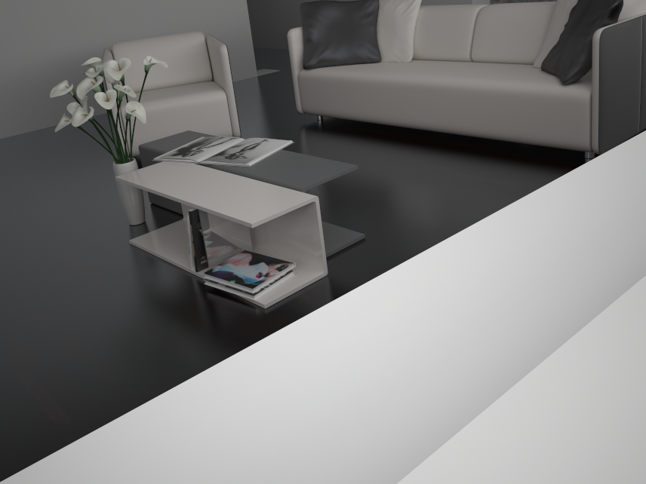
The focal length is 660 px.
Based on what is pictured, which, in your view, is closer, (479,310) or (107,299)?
(479,310)

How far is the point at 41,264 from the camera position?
287cm

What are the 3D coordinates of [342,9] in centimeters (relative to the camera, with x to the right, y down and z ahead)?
(14, -161, 445)

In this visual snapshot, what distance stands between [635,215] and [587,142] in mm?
2816

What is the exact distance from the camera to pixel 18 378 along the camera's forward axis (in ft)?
6.87

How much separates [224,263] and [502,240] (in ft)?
6.73

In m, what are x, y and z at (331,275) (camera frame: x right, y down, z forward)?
(0.03, 0.12, 2.47)

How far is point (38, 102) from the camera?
5.43 meters

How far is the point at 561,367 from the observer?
12.2 inches

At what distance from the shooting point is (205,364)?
2043 millimetres

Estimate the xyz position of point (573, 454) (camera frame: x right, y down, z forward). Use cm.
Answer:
(9, 8, 26)

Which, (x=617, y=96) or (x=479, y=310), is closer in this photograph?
(x=479, y=310)

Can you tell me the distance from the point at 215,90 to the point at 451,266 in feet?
12.5

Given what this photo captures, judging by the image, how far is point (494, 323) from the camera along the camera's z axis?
459 mm

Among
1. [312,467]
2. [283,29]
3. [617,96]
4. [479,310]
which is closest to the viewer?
[312,467]

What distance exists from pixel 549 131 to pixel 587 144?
198mm

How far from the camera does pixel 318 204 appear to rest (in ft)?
7.74

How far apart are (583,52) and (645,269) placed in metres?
2.95

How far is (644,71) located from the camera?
3.32 m

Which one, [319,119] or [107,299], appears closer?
[107,299]

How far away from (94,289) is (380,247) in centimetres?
111

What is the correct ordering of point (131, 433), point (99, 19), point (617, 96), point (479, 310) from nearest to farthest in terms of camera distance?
point (131, 433) < point (479, 310) < point (617, 96) < point (99, 19)

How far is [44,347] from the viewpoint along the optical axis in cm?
224
